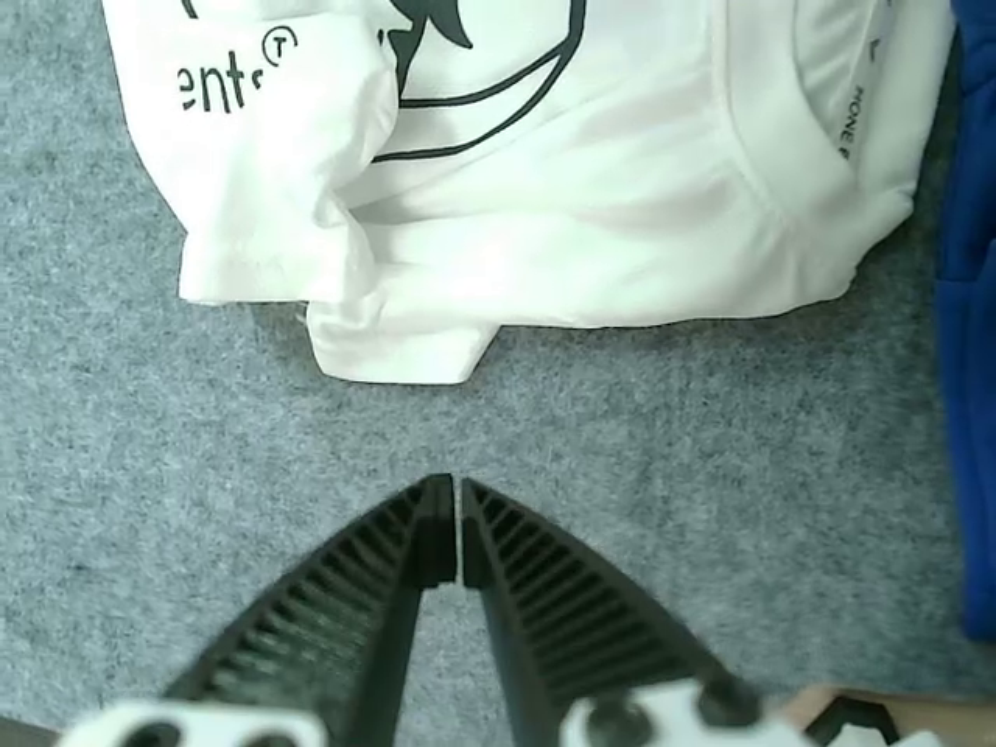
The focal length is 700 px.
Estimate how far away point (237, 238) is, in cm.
19.9
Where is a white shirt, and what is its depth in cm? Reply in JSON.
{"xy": [592, 187], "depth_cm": 19.9}
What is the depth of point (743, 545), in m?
0.215
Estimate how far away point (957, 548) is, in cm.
20.1
